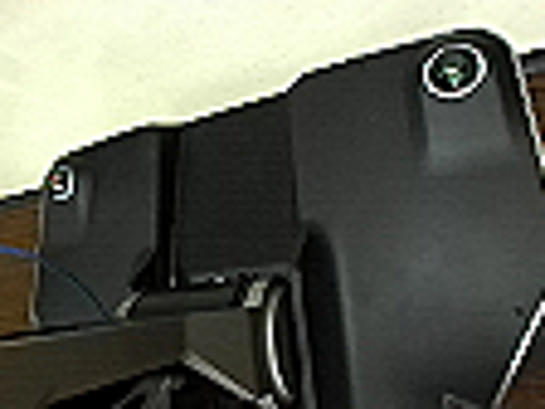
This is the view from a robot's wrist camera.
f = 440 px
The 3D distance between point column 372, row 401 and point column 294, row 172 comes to 25.8cm.
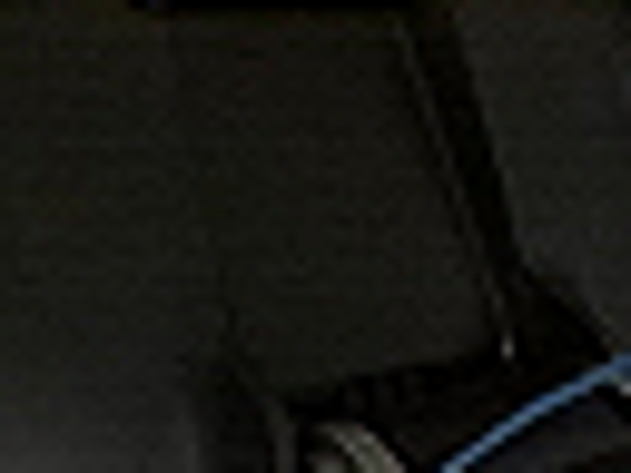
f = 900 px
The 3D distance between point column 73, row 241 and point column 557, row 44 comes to 34.5cm.
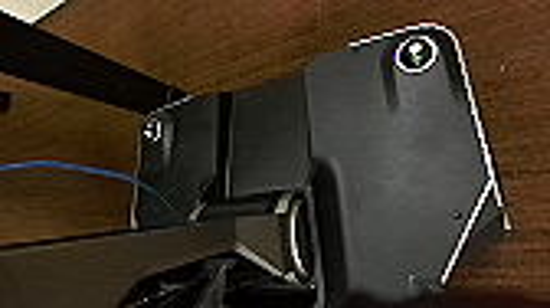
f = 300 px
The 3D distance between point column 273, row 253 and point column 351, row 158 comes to 18.5cm.
